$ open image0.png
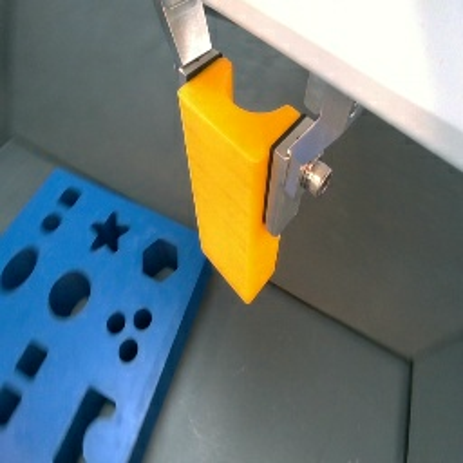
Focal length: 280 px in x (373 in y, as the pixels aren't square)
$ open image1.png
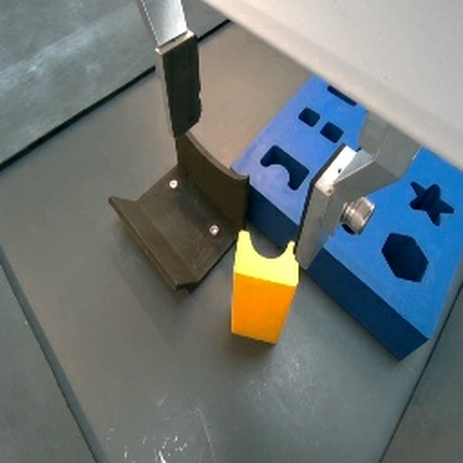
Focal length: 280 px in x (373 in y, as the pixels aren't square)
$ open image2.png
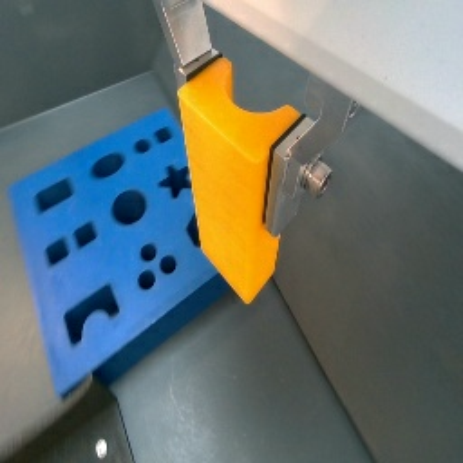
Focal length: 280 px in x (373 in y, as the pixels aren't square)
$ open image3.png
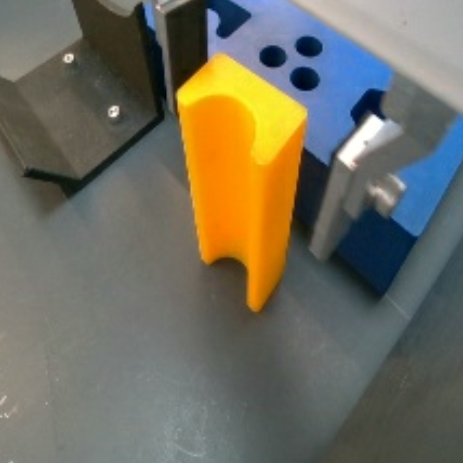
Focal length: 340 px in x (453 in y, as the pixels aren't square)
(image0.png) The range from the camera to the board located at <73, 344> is 0.272m.
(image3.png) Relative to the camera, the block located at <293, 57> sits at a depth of 0.226m.
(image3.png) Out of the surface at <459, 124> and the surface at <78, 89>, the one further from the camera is the surface at <78, 89>.
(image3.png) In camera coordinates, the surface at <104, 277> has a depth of 0.216m.
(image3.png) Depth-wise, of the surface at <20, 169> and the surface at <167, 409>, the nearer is the surface at <167, 409>.
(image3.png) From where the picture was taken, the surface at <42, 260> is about 0.223m away.
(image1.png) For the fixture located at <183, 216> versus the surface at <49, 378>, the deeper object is the fixture located at <183, 216>.
